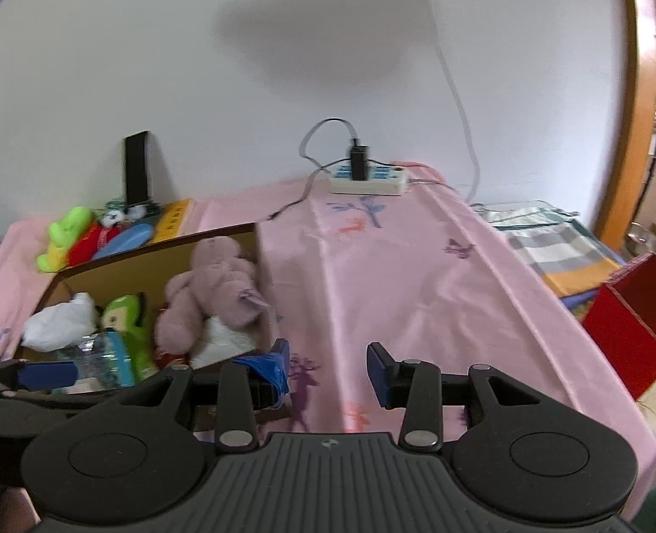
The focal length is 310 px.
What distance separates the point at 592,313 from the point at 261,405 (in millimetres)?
549

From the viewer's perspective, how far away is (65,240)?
0.515 meters

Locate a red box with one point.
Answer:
[628,324]

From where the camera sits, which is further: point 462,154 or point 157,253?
point 462,154

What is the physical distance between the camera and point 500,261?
43.6cm

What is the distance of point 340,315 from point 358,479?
1.105ft

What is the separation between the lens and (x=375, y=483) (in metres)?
0.044

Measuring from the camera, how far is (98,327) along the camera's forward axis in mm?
308

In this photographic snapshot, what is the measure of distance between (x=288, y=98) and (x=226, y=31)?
20.9 centimetres

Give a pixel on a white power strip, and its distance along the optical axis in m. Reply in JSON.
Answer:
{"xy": [371, 183], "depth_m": 0.625}

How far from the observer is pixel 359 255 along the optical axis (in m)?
0.478

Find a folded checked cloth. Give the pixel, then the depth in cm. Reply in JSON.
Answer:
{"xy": [551, 247], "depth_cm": 59.8}

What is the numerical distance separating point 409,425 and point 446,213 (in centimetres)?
54.4

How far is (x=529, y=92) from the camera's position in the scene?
66.5 cm

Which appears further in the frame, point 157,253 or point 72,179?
point 72,179

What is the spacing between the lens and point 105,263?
0.346 metres

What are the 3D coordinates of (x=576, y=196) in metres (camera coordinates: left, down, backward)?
(-0.961, -0.274, -0.918)

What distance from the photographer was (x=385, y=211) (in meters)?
0.582

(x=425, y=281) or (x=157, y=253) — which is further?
(x=425, y=281)

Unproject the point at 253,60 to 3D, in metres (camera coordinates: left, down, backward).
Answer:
(0.155, -0.430, -0.542)
